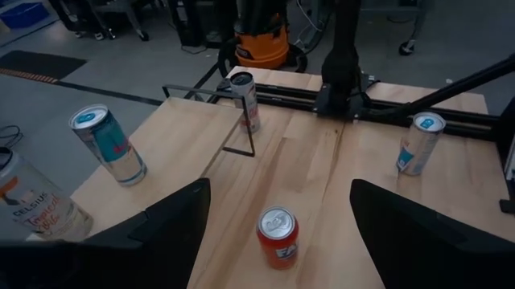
1. By how much should the gripper move forward to bring its tips level with the red can located at (278, 225) in cm?
22.5 cm
2. From the gripper's perspective, how far above or below its aim is the red can located at (278, 225) in cm?
down by 18.4 cm
